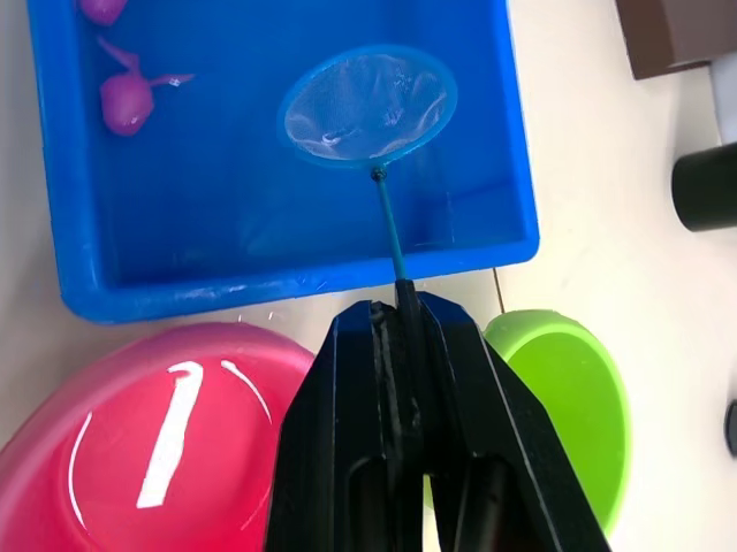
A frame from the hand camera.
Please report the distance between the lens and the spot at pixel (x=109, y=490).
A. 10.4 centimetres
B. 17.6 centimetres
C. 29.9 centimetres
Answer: B. 17.6 centimetres
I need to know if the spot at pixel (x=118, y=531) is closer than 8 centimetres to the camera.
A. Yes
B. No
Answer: B. No
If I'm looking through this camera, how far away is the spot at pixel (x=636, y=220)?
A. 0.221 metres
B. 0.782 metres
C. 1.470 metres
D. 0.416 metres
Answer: D. 0.416 metres
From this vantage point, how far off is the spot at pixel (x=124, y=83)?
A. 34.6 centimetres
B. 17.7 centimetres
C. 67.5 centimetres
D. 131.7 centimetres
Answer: B. 17.7 centimetres
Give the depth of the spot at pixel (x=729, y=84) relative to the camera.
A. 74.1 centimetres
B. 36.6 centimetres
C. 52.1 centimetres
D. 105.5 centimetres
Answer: C. 52.1 centimetres
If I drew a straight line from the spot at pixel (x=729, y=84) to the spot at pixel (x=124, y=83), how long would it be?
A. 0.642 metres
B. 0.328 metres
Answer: A. 0.642 metres
